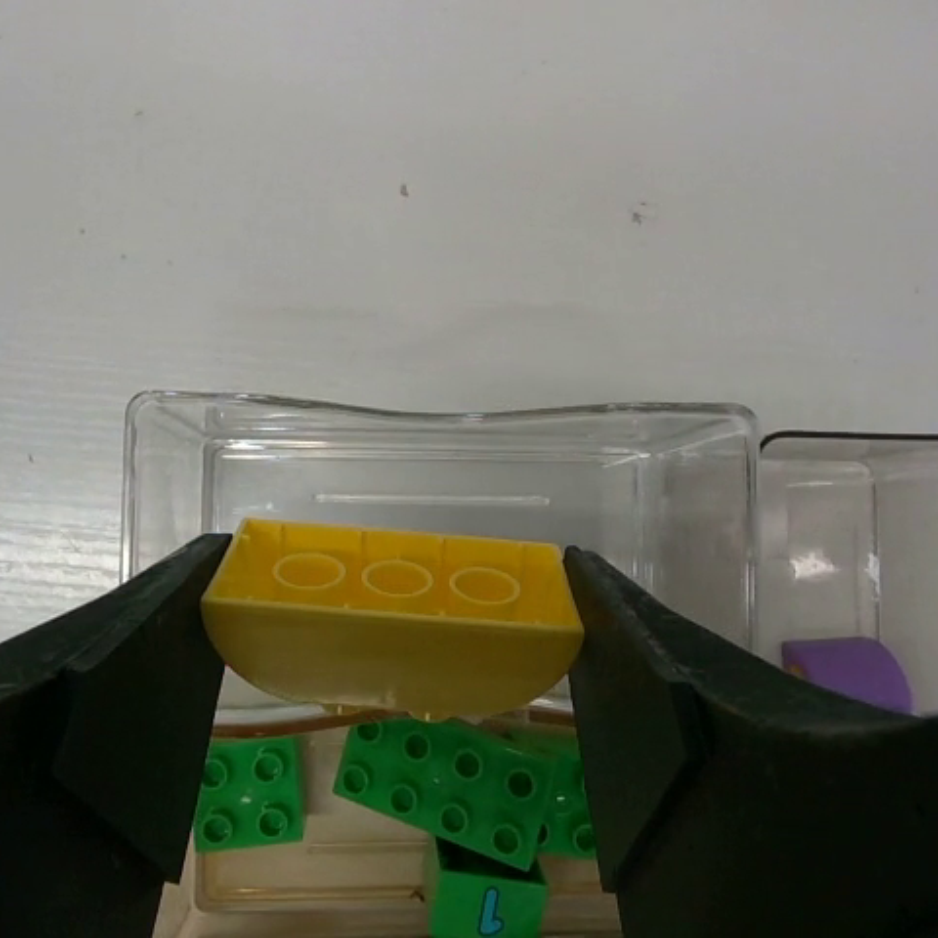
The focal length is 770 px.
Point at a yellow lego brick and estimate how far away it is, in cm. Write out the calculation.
Location: (434, 626)
Endpoints: (203, 607), (581, 639)
Apparent size = √((581 - 203)² + (639 - 607)²) = 379 px
Physical size ≈ 6.1 cm
Depth = focal length · physical size / apparent size = 770 · 6.1 / 379 = 12.4 cm
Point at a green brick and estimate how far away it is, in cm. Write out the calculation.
Location: (253, 806)
Endpoints: (244, 741), (250, 847)
Apparent size = √((250 - 244)² + (847 - 741)²) = 106 px
Physical size ≈ 3.0 cm
Depth = focal length · physical size / apparent size = 770 · 3.0 / 106 = 21.8 cm
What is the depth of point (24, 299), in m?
0.251
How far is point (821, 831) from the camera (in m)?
0.054
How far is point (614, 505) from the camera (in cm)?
26.0
